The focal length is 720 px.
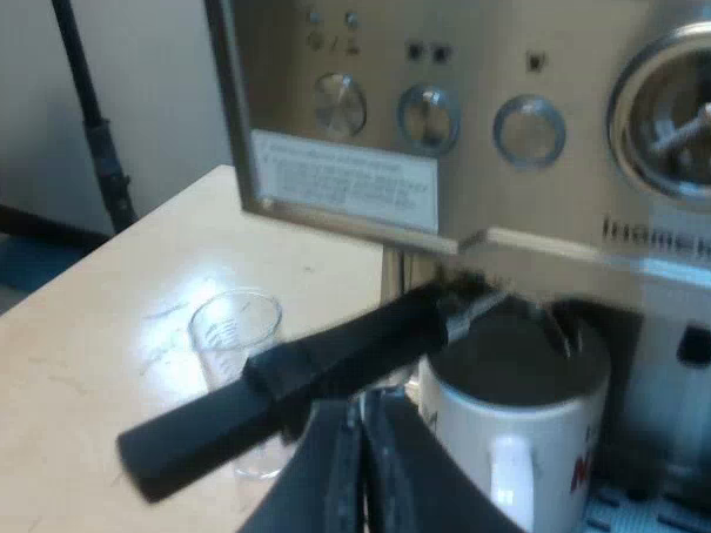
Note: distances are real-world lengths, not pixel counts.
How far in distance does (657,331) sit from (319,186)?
17.3 cm

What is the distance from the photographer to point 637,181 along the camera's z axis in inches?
7.54

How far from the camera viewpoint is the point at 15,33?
1.61 metres

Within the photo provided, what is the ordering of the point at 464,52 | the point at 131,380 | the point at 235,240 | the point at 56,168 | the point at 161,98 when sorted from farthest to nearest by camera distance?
the point at 56,168 > the point at 161,98 > the point at 235,240 > the point at 131,380 > the point at 464,52

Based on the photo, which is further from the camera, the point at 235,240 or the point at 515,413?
the point at 235,240

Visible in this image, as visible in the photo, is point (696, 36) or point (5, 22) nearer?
point (696, 36)

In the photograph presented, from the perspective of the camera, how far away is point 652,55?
0.575ft

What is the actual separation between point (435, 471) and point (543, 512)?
0.25 m

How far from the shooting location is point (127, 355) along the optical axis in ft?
1.82

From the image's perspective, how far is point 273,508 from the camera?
0.267 ft

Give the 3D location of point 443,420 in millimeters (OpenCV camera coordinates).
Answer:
(37, 65, 300)

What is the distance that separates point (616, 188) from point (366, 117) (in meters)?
0.08

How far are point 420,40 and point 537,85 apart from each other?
0.116ft

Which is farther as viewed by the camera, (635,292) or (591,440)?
(591,440)

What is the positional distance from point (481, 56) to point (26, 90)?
1743 millimetres

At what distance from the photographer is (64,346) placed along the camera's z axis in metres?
0.57

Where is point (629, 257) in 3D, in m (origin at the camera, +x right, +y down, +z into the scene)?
(0.077, -0.002, 0.203)

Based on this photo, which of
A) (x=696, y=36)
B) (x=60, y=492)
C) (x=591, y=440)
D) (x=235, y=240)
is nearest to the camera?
(x=696, y=36)

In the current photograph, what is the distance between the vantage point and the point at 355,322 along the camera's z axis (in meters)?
0.26

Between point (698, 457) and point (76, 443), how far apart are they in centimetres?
37.8

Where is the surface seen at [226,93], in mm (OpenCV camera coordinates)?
(-44, -59, 248)

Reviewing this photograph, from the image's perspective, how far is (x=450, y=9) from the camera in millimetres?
195

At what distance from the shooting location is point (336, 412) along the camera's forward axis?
107mm
